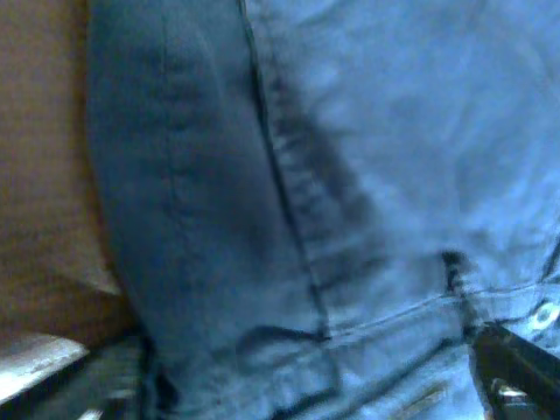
the spot at pixel [113, 96] depth from viewpoint: 8.7 cm.
distance camera to the spot at pixel [509, 390]: 7.6 cm.
camera range to the spot at pixel [210, 305]: 10.3 cm.
the spot at pixel [90, 307] depth: 9.4 cm.
